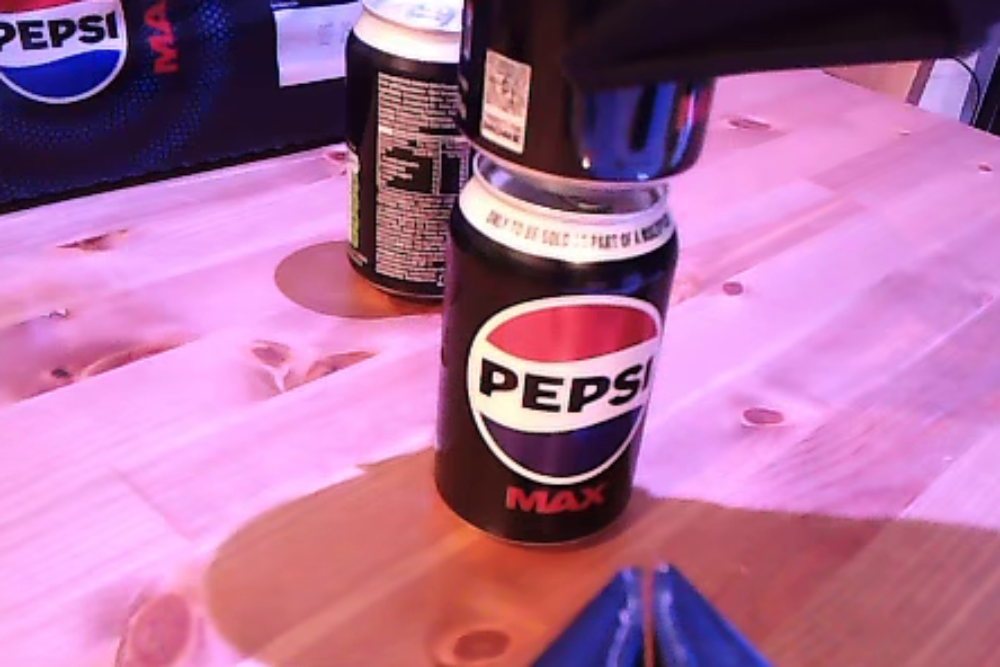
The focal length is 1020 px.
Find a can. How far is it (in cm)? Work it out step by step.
Pixel: (555, 318)
Opposite edges: (442, 340), (651, 374)
Size in the image = sqrt((651 - 442)^2 + (374 - 340)^2) = 212 px
True size: about 5.9 cm
Depth = focal length * true size / size in the image = 1020 * 5.9 / 212 = 28.4 cm
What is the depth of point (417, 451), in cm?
35.0
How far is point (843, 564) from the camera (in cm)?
33.5
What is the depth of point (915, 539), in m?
0.352
